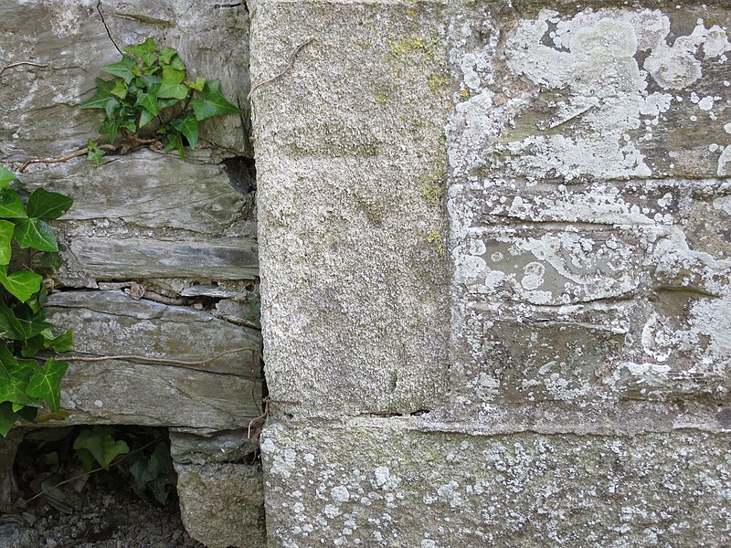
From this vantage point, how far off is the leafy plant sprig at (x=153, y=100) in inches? 39.3
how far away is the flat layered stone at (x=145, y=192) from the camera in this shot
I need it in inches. 41.0
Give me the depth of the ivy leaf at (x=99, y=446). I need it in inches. 47.1
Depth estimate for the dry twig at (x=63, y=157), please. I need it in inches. 40.5
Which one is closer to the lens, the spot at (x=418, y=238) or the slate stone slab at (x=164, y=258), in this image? spot at (x=418, y=238)
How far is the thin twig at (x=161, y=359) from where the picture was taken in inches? 42.1
